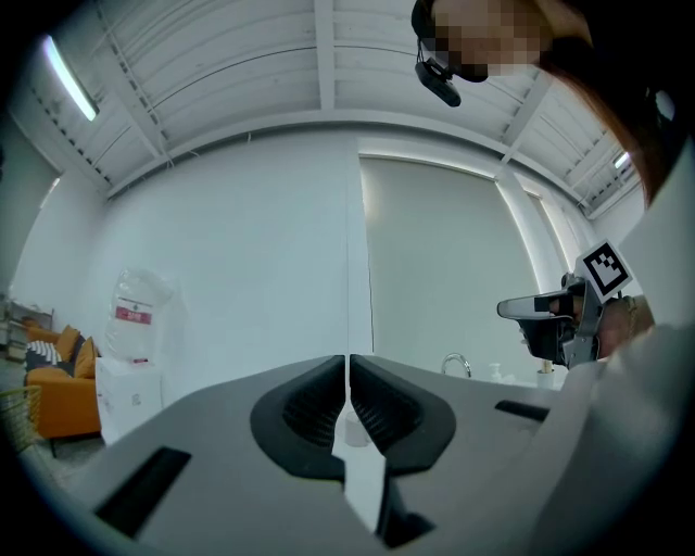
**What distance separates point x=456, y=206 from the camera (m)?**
Depth: 1.164 m.

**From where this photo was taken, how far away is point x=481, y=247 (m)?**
Its depth is about 1.040 m.

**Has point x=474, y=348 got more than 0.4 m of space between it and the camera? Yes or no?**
Yes

